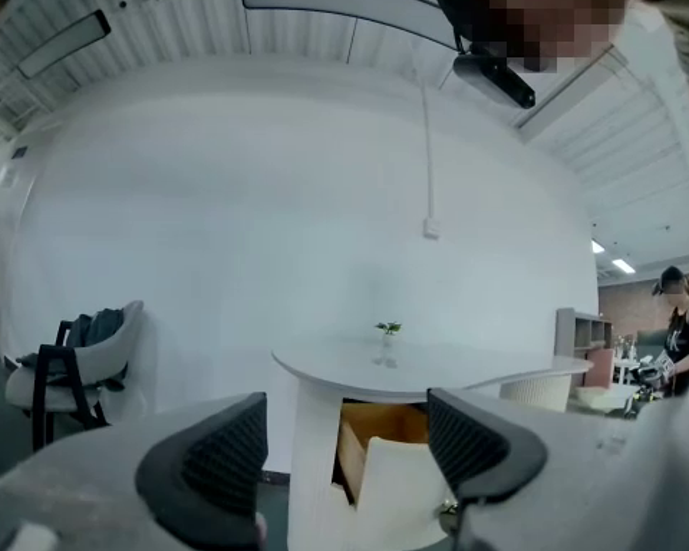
Which of pixel 246,211 and pixel 317,402 is at the greater distance from the camera? Use a full sentence.
Of the two, pixel 246,211 and pixel 317,402, the farther is pixel 246,211.

What distance separates pixel 312,409 from the camera? No need to be exact. Use a full sentence.
In camera coordinates, pixel 312,409 has a depth of 42 centimeters.

Which has the larger depth value, pixel 167,393 or pixel 315,122? Use a full sentence.
Between pixel 167,393 and pixel 315,122, the greater distance from the camera belongs to pixel 315,122.

please estimate depth for pixel 292,152
No need to be exact. Use a full sentence.
The photo places pixel 292,152 at a depth of 99 centimeters.

Judge whether pixel 237,165 lies more than 70 centimeters away from the camera. (yes/no)
yes

